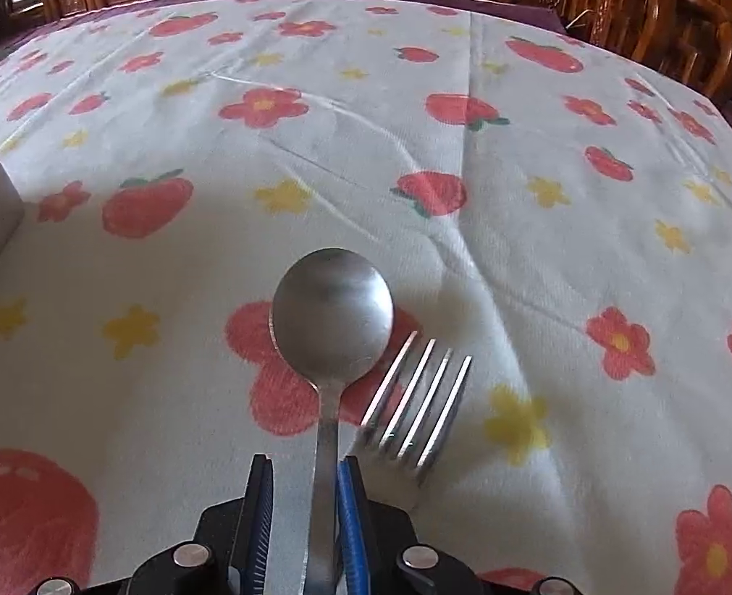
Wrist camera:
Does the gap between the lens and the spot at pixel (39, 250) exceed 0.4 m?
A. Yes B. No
B
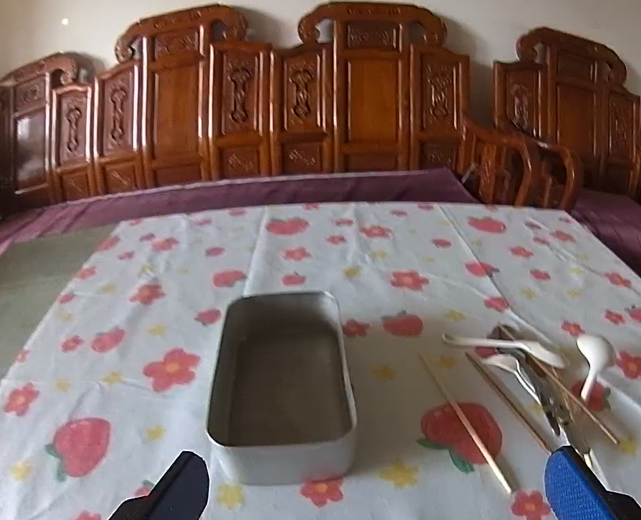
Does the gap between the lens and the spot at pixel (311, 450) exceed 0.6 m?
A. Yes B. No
B
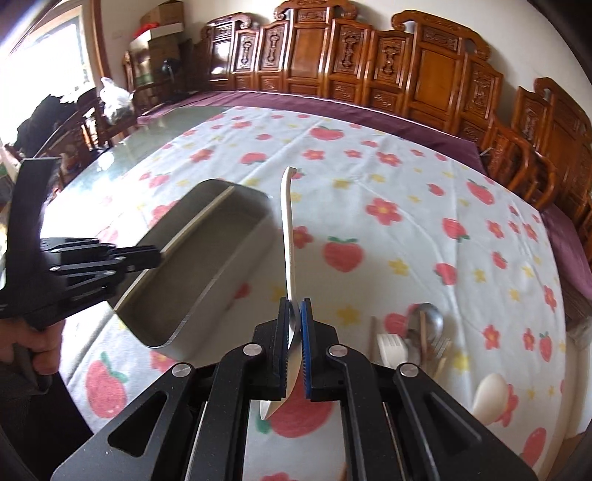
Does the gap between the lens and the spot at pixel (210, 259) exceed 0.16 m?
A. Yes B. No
A
